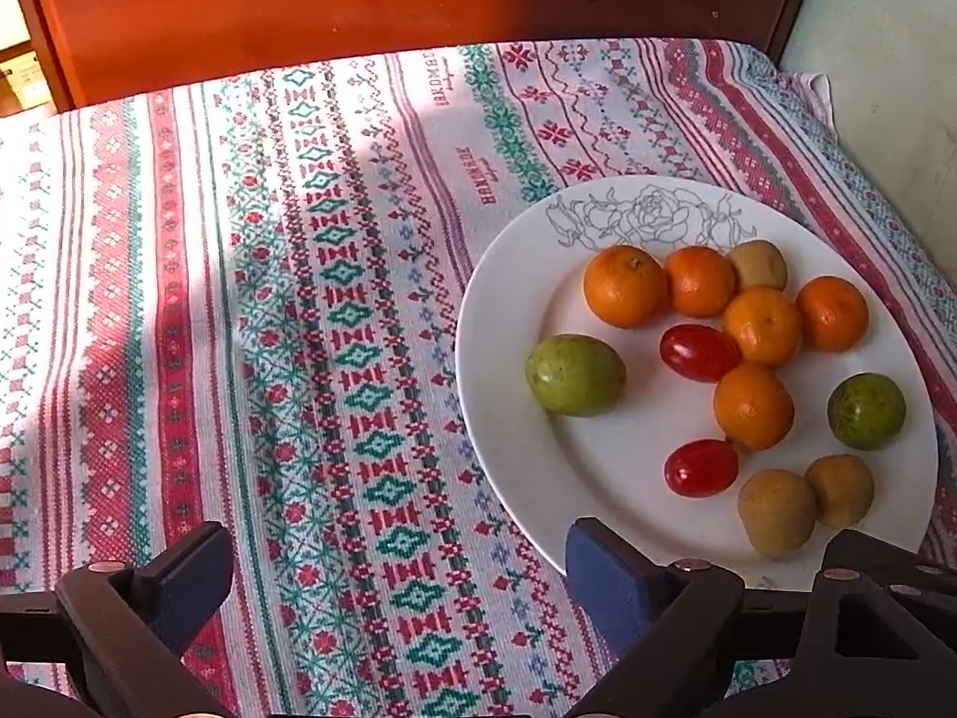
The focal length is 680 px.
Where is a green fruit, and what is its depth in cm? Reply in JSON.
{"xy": [574, 374], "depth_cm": 21.2}
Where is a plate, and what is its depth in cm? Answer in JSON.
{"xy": [554, 473], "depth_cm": 21.3}
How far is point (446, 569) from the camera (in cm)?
20.7
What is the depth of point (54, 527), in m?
0.209
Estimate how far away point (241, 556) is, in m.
0.207
